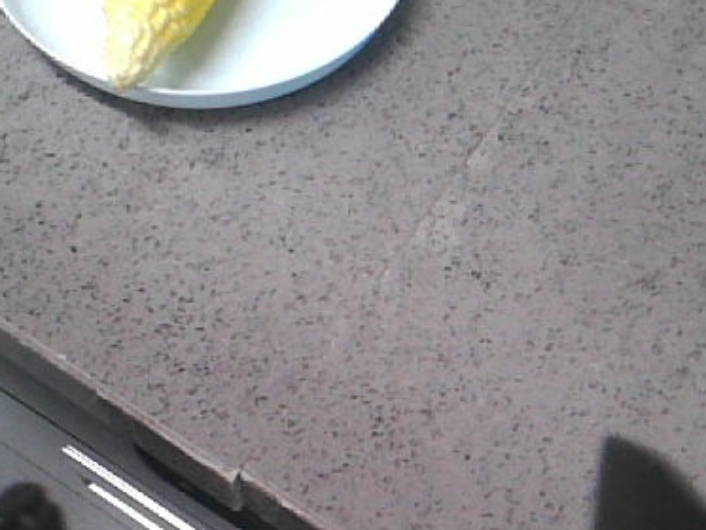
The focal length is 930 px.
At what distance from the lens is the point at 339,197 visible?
36.4 centimetres

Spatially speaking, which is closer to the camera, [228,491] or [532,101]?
[228,491]

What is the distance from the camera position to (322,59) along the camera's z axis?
14.61 inches

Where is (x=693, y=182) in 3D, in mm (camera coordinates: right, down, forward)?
(135, -32, 378)

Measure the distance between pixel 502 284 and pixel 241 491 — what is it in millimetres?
121

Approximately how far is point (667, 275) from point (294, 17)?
0.615ft

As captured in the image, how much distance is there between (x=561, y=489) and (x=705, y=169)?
0.496ft

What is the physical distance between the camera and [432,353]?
0.333m

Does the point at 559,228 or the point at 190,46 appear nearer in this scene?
the point at 559,228

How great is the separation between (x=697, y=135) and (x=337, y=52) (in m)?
0.151

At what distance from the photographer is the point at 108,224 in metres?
0.351

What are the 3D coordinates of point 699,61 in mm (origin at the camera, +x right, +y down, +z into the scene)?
(149, -87, 412)

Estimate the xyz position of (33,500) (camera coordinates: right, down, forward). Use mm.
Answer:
(-36, 27, 103)

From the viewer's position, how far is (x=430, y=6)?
1.376ft

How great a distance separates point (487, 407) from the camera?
1.060ft

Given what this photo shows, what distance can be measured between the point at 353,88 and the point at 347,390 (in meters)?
0.137

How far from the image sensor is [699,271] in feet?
1.170

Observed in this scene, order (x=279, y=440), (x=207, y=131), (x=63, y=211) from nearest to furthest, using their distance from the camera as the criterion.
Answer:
(x=279, y=440) < (x=63, y=211) < (x=207, y=131)

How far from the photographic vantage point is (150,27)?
34.8cm

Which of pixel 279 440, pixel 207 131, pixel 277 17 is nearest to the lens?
pixel 279 440

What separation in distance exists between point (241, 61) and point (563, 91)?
135 mm

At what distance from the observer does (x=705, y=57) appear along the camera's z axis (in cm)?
41.3

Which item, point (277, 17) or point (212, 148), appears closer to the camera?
point (212, 148)
